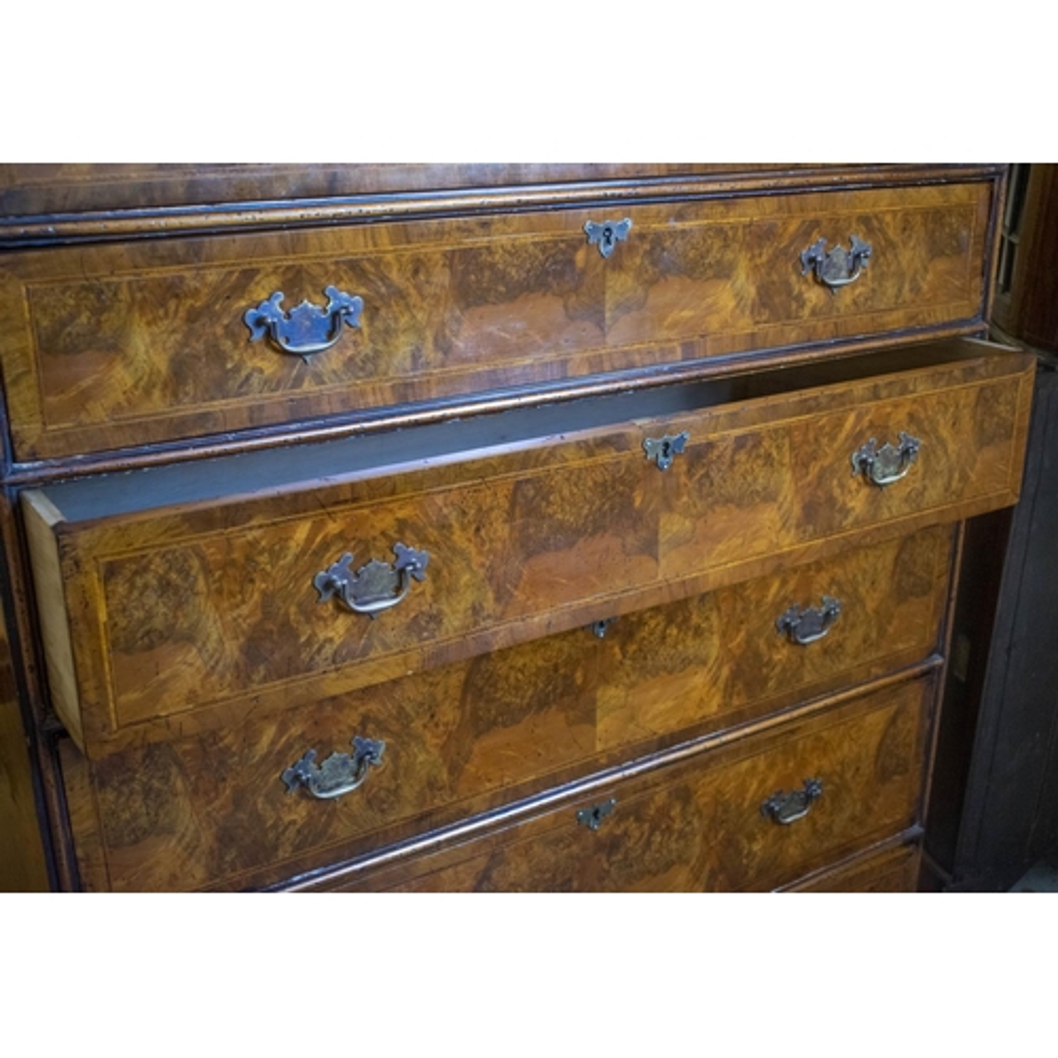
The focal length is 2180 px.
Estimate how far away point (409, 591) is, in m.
1.92
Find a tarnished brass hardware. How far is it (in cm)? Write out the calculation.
Position in the image: (305, 322)
Opposite edges: (250, 329), (362, 309)
Span in pixels = √((362 - 250)² + (329 - 309)²) = 114 px
Real span ≈ 9.9 cm
Distance from the camera = focal length × real span / span in pixels = 2180 × 9.9 / 114 = 189.3 cm
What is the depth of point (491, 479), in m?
1.93
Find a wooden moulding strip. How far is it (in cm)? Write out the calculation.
Position in the image: (589, 788)
Opposite edges: (265, 889), (938, 661)
Span in pixels = √((938 - 265)² + (889 - 661)²) = 711 px
Real span ≈ 70.8 cm
Distance from the camera = focal length × real span / span in pixels = 2180 × 70.8 / 711 = 217.1 cm
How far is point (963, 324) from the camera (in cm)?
233.9
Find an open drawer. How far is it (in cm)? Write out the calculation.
Position in the image: (489, 527)
Opposite edges: (49, 629), (1023, 409)
Span in pixels = √((1023 - 49)² + (629 - 409)²) = 999 px
Real span ≈ 90.2 cm
Distance from the camera = focal length × real span / span in pixels = 2180 × 90.2 / 999 = 196.8 cm
